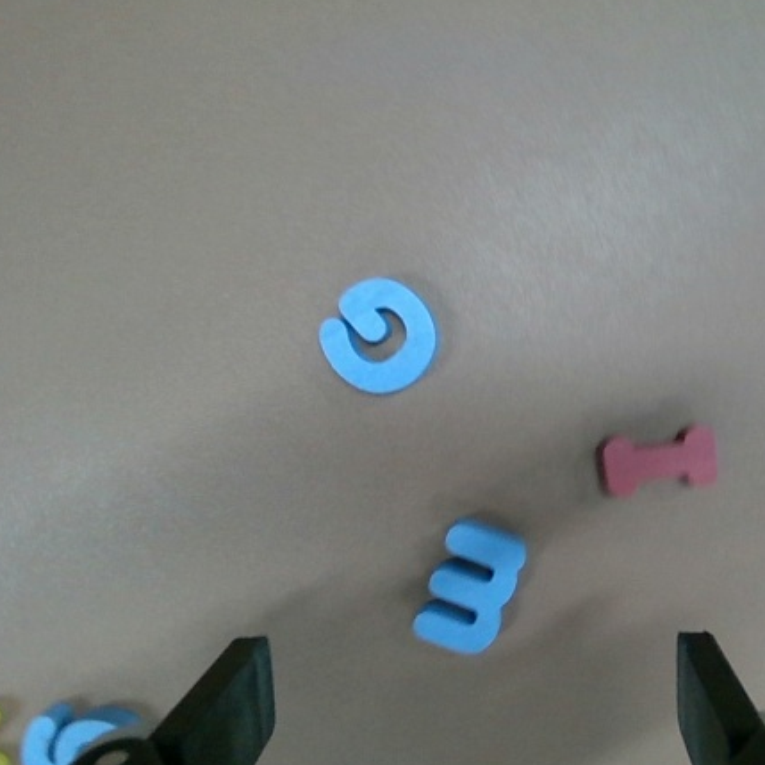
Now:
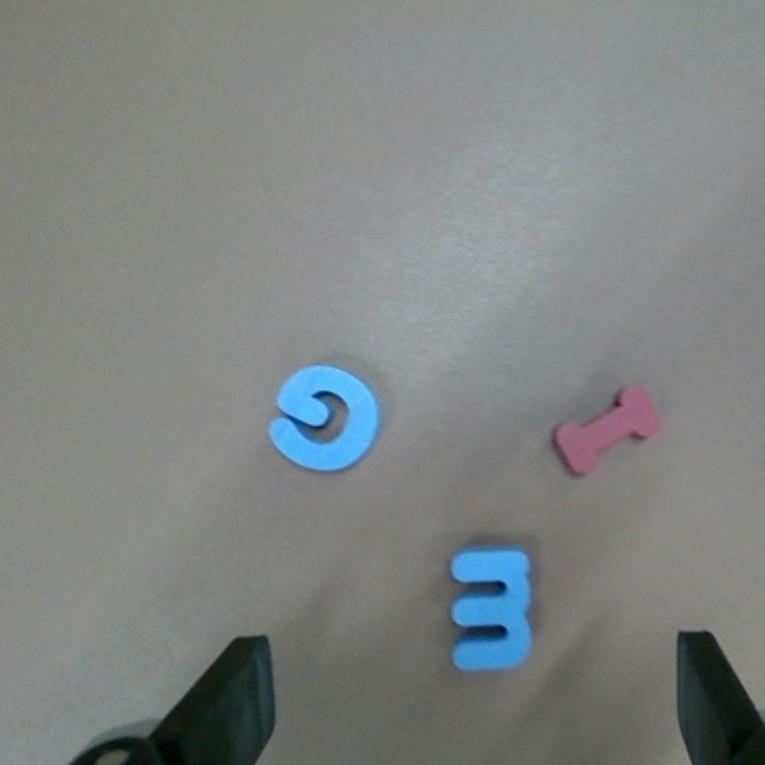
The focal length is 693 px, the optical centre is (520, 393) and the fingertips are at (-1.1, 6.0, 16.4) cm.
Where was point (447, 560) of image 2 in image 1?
[446, 526]
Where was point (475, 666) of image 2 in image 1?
[433, 637]
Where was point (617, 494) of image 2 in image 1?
[642, 529]
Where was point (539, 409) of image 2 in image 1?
[597, 413]
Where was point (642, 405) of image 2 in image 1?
[705, 451]
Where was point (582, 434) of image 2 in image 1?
[630, 455]
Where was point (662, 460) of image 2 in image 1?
[704, 513]
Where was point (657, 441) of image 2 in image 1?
[705, 492]
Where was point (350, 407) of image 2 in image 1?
[409, 335]
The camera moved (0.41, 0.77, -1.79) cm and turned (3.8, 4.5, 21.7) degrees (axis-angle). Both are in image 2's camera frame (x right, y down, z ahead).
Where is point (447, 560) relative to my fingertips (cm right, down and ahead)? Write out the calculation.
Match in image 1: (446, 526)
Lens distortion: small
Corrected for the turn = (446, 526) rotated by (-3.8, -4.5, -21.7) degrees = (455, 603)
Disparity in y = 603 - 560 = 43 px
Pixels from centre = 603 - 393 = 210 px
Depth = (focal length * move down - pixels from centre * move ahead) / disparity = (693 * 0.77 - 210 * (-1.79)) / 43 = (533.61 - (-375.9)) / 43 = 909.51 / 43 = 21.2 cm
Right of the camera = (x - centre x) * depth / focal length = (447 - 520) * 21.2 / 693 = -2.2 cm
Down from the camera = (y - centre y) * depth / focal length = (560 - 393) * 21.2 / 693 = 5.1 cm
Offset = (right, down, depth) - fingertips = (-2.2, 5.1, 21.2) - (-1.1, 6.0, 16.4) = (-1.1, -0.9, 4.8) cm
Between the fingers? no
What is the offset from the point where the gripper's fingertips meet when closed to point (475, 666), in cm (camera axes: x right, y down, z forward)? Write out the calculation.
Match in image 1: (433, 637)
Lens distortion: small
Corrected for the turn = (433, 637) rotated by (-3.8, -4.5, -21.7) degrees = (484, 717)
Disparity in y = 717 - 666 = 51 px
Pixels from centre = 717 - 393 = 324 px
Depth = (focal length * move down - pixels from centre * move ahead) / disparity = (693 * 0.77 - 324 * (-1.79)) / 51 = (533.61 - (-579.96)) / 51 = 1113.57 / 51 = 21.8 cm
Right of the camera = (x - centre x) * depth / focal length = (475 - 520) * 21.8 / 693 = -1.4 cm
Down from the camera = (y - centre y) * depth / focal length = (666 - 393) * 21.8 / 693 = 8.6 cm
Offset = (right, down, depth) - fingertips = (-1.4, 8.6, 21.8) - (-1.1, 6.0, 16.4) = (-0.3, 2.6, 5.4) cm
Between the fingers? no
